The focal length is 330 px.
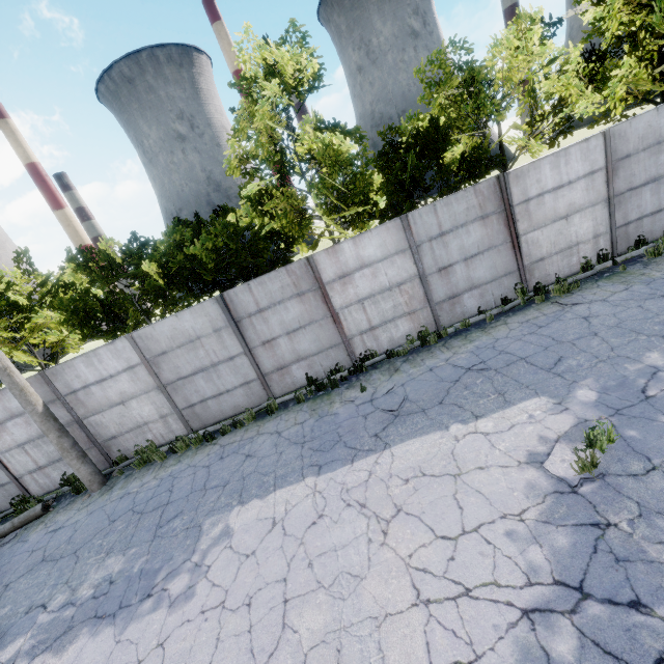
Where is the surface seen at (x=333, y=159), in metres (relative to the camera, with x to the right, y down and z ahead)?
(0.05, -5.28, 10.15)

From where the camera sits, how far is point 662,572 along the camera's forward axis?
3432 mm

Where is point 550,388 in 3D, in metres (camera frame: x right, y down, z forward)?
(4.22, 1.09, 6.41)

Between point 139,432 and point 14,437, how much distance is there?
12.4ft

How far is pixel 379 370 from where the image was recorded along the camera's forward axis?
9.77m

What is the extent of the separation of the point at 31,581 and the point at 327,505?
23.2ft

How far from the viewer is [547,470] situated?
4914 mm

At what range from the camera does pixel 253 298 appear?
991 centimetres

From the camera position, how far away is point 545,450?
17.2 ft

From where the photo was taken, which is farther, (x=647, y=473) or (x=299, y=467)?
(x=299, y=467)

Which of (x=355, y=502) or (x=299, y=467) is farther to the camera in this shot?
(x=299, y=467)

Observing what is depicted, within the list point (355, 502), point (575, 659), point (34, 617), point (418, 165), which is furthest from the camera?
point (418, 165)

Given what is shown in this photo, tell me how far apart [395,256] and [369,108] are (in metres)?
77.4

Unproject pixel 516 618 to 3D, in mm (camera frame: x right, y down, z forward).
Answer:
(1971, 3070, 3553)

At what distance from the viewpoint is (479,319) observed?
33.2 feet

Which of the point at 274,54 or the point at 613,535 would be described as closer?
the point at 613,535

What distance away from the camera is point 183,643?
4727 millimetres

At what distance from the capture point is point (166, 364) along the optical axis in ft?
33.2

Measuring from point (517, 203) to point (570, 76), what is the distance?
7.68 meters

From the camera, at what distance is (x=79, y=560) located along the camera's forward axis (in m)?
7.30

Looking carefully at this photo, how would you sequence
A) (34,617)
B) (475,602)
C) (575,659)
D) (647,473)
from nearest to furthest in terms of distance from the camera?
(575,659)
(475,602)
(647,473)
(34,617)

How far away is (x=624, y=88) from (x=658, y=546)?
598 inches

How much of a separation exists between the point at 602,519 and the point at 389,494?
9.38 ft
